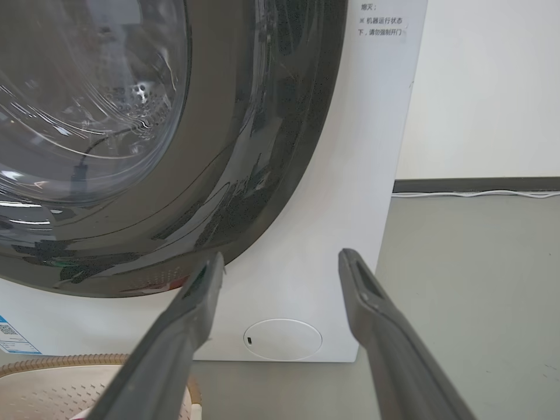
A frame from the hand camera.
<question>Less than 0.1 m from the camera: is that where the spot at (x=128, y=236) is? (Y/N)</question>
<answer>N</answer>
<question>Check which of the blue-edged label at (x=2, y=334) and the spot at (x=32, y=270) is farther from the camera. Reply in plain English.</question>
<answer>The blue-edged label at (x=2, y=334) is the more distant one.</answer>
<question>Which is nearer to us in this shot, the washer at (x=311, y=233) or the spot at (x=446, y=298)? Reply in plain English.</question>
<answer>The washer at (x=311, y=233) sits closer.</answer>
